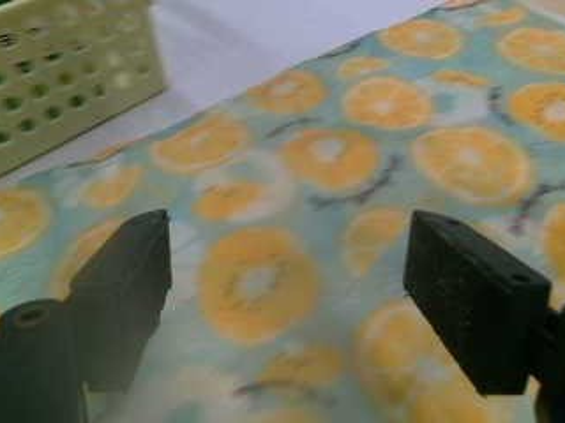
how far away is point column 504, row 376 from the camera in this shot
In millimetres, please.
Approximately 76 millimetres.
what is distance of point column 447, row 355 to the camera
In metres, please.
Approximately 0.145 metres.
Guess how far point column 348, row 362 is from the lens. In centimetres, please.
Approximately 14.6 centimetres.
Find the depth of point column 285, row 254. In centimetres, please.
Approximately 17.3 centimetres.
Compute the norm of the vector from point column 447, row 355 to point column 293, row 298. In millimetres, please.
Approximately 60 millimetres.
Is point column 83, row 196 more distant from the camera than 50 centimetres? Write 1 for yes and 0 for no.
0
